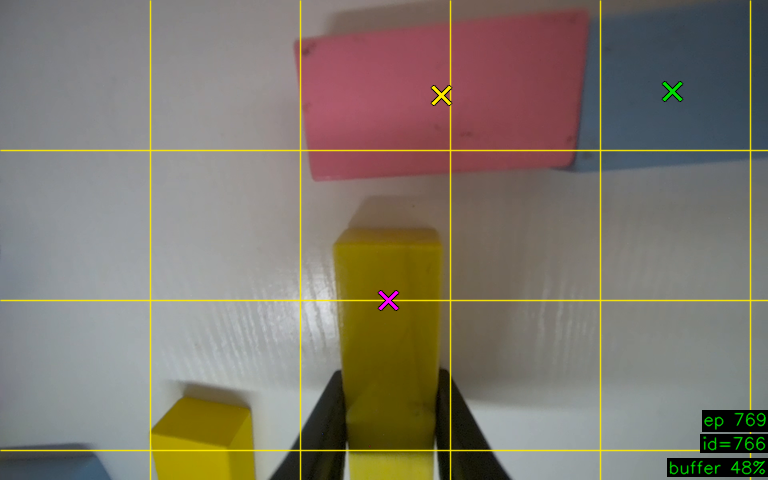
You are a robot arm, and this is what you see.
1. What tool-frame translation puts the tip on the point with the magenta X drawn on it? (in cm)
right: 0.1 cm / up: 4.2 cm / back: 0.5 cm
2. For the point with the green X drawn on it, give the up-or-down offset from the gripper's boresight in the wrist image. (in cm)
up: 8.8 cm
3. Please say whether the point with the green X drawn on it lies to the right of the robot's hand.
yes
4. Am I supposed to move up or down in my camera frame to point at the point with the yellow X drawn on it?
up
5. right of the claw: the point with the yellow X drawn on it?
yes
